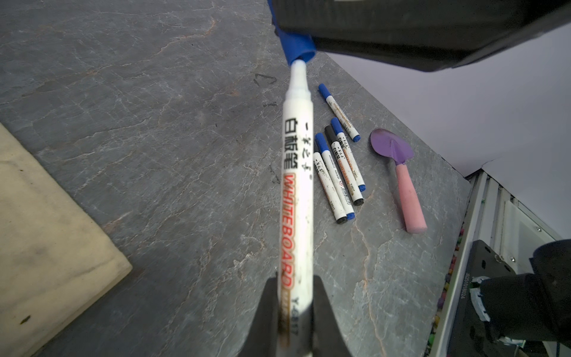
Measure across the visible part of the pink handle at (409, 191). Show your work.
Real span ~ 10.0 cm
Opposite edges: (404, 164), (417, 233)
Apparent span = sqrt((417 - 404)**2 + (233 - 164)**2) = 70 px
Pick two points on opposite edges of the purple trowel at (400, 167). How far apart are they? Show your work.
Real span ~ 18.7 cm
Opposite edges: (384, 129), (426, 230)
Apparent span = sqrt((426 - 384)**2 + (230 - 129)**2) = 109 px
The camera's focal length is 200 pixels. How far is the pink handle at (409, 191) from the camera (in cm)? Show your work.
Distance from the camera = focal length * real span / apparent span = 200 * 10.0 / 70 = 28.6 cm
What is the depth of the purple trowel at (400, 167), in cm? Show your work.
Distance from the camera = focal length * real span / apparent span = 200 * 18.7 / 109 = 34.3 cm
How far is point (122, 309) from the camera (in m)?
0.159
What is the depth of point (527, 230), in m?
0.394
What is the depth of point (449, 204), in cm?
35.9
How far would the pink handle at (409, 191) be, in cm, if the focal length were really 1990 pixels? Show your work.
Distance from the camera = focal length * real span / apparent span = 1990 * 10.0 / 70 = 284.3 cm
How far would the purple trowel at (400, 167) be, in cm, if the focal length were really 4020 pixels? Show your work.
Distance from the camera = focal length * real span / apparent span = 4020 * 18.7 / 109 = 689.7 cm
